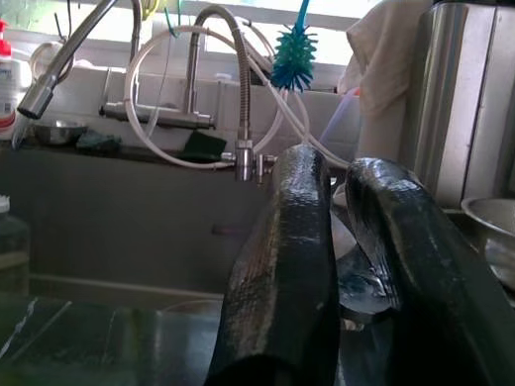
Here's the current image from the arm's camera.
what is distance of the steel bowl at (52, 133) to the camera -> I'd say 62.8 centimeters.
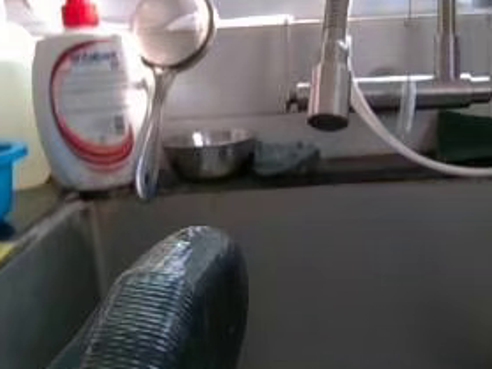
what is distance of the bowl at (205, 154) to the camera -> I'd say 59.8 centimeters.
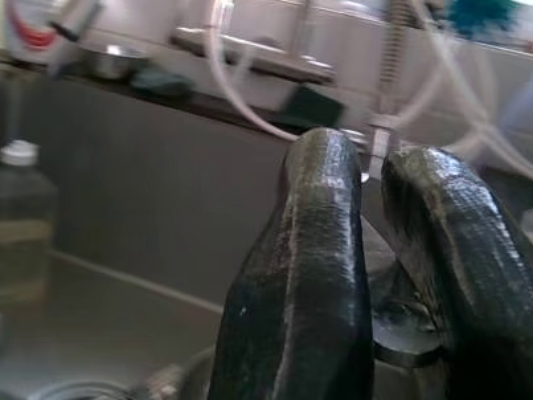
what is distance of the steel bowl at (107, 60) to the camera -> I'd say 58.7 centimeters.
